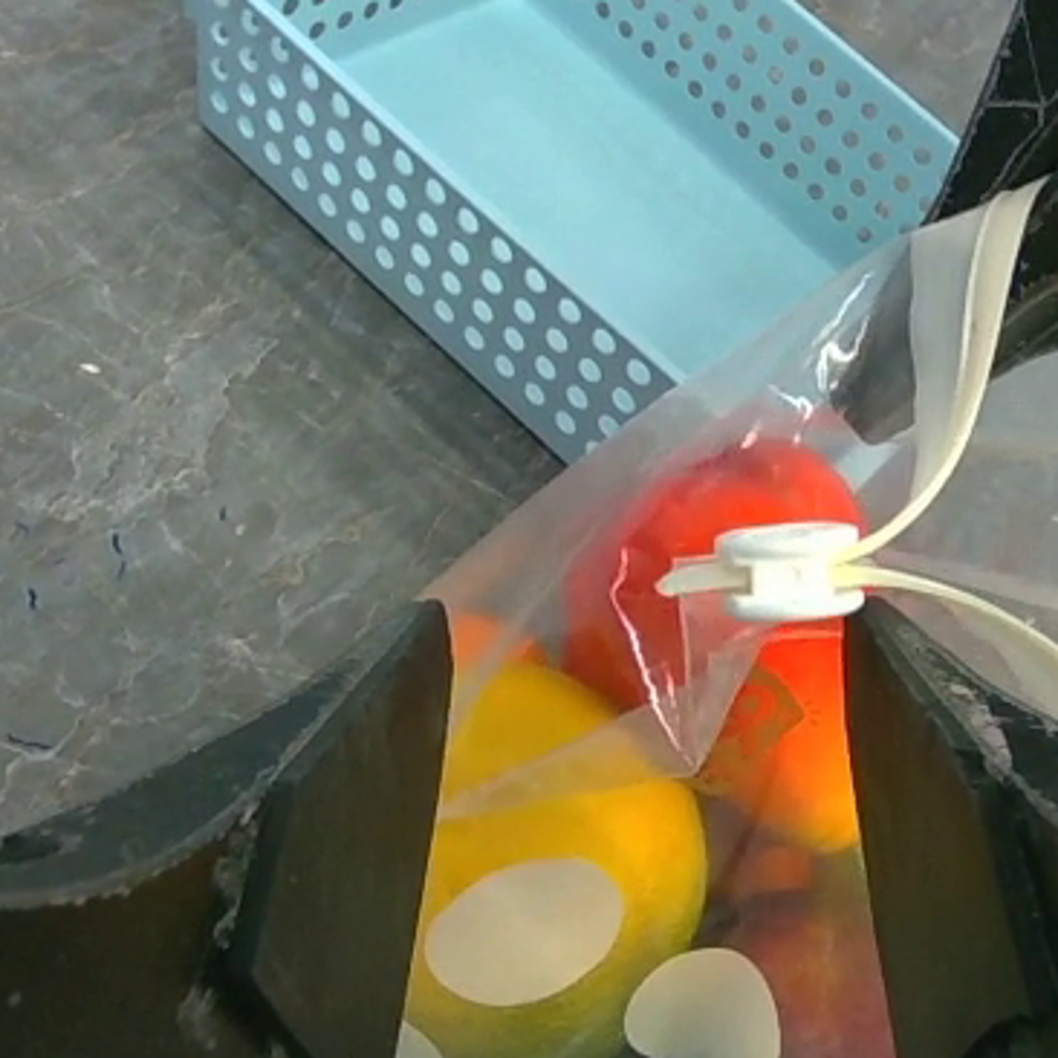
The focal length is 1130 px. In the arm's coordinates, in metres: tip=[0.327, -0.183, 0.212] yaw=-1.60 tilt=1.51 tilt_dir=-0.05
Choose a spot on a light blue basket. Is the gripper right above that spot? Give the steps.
Light blue basket: pixel (594, 151)
Spot straight below the gripper: (420, 958)
Gap right in the image ≈ 0.036 m
Gap up in the image ≈ 0.341 m
Image right, in the arm's axes = (cos(yaw), sin(yaw)) = (cos(-1.60), sin(-1.60)) = (-0.029, -1.000)
Image up, in the arm's axes = (-sin(yaw), cos(yaw)) = (1.000, -0.029)
Move = gap right * image right + gap up * image up = 0.036 * (-0.029, -1.000) + 0.341 * (1.000, -0.029) = (0.340, -0.046) m
New position = tip + move = (0.327, -0.183) + (0.340, -0.046) = (0.667, -0.229) m
Length of the move = sqrt(0.340^2 + (-0.046)^2) = 0.343 m
Lined up (within 0.02 m)? 0.343 >= 0.02, so no
